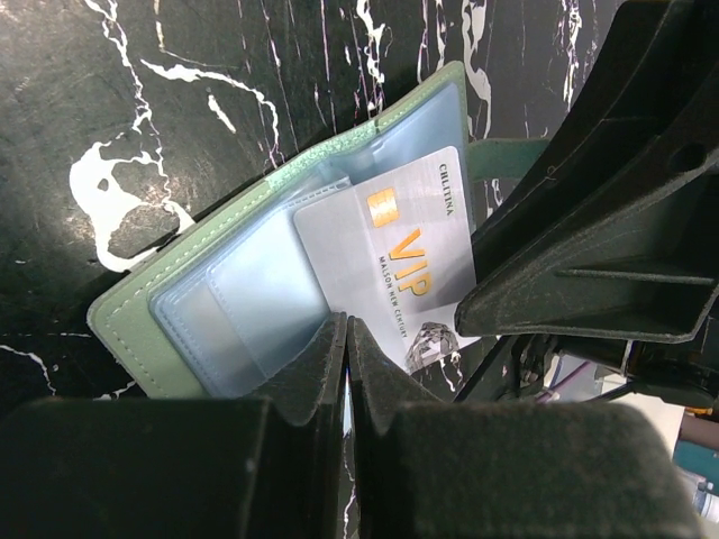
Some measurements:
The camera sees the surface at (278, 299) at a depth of 131 millimetres.
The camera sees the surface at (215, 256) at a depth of 115 millimetres.
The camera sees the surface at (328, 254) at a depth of 138 millimetres.
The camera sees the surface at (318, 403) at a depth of 75 millimetres.
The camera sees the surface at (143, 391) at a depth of 113 millimetres.
